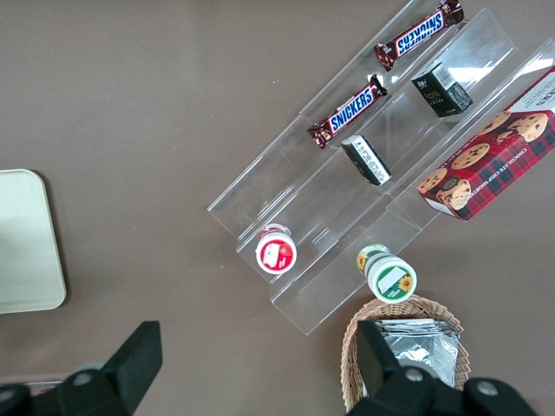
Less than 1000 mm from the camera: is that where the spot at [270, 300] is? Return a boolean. true
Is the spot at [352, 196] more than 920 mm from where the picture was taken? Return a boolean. false
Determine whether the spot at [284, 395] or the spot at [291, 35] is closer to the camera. The spot at [291, 35] is closest.
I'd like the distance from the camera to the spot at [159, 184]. 594 mm or so.
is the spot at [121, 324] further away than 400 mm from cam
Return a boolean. true
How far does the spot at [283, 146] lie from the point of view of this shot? It's 587 mm away.
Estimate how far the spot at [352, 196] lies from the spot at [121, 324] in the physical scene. I get 481 mm.
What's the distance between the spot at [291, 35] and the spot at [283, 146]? 177 mm or so.
